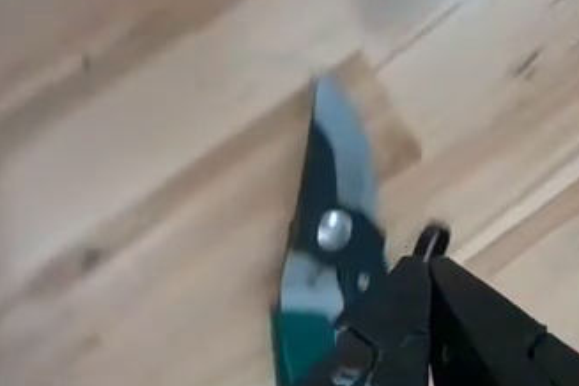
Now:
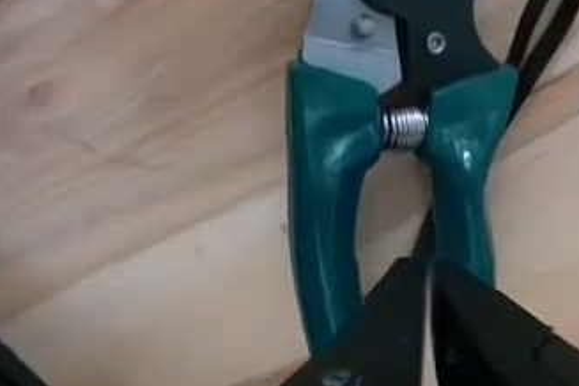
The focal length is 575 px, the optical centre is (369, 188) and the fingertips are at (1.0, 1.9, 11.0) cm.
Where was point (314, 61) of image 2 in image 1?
[288, 301]
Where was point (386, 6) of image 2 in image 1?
[330, 260]
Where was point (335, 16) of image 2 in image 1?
[299, 272]
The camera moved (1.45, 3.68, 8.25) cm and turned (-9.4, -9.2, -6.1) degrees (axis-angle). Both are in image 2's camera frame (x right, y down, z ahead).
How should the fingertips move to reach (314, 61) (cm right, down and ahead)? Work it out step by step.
Match in image 1: (288, 301)
Lens distortion: small
Corrected for the turn = (288, 301) rotated by (9.4, 9.2, 6.1) degrees = (375, 200)
Parallax in y = 200 - 61 = 139 px
Pixels from centre = 200 - 188 = 12 px
Depth = (focal length * move down - pixels from centre * move ahead) / parallax = (575 * 3.68 - 12 * 8.25) / 139 = (2116 - 99) / 139 = 2017 / 139 = 14.5 cm
Right of the camera = (x - centre x) * depth / focal length = (314 - 369) * 14.5 / 575 = -1.4 cm
Down from the camera = (y - centre y) * depth / focal length = (61 - 188) * 14.5 / 575 = -3.2 cm
Offset = (right, down, depth) - fingertips = (-1.4, -3.2, 14.5) - (1.0, 1.9, 11.0) = (-2.4, -5.1, 3.5) cm
Between the fingers? no
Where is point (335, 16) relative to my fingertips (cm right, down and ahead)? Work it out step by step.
Match in image 1: (299, 272)
Lens distortion: small
Corrected for the turn = (299, 272) rotated by (9.4, 9.2, 6.1) degrees = (389, 174)
Parallax in y = 174 - 16 = 158 px
Pixels from centre = 174 - 188 = -14 px
Depth = (focal length * move down - pixels from centre * move ahead) / parallax = (575 * 3.68 - (-14) * 8.25) / 158 = (2116 - (-115.5)) / 158 = 2231.5 / 158 = 14.1 cm
Right of the camera = (x - centre x) * depth / focal length = (335 - 369) * 14.1 / 575 = -0.8 cm
Down from the camera = (y - centre y) * depth / focal length = (16 - 188) * 14.1 / 575 = -4.2 cm
Offset = (right, down, depth) - fingertips = (-0.8, -4.2, 14.1) - (1.0, 1.9, 11.0) = (-1.8, -6.1, 3.1) cm
Between the fingers? no
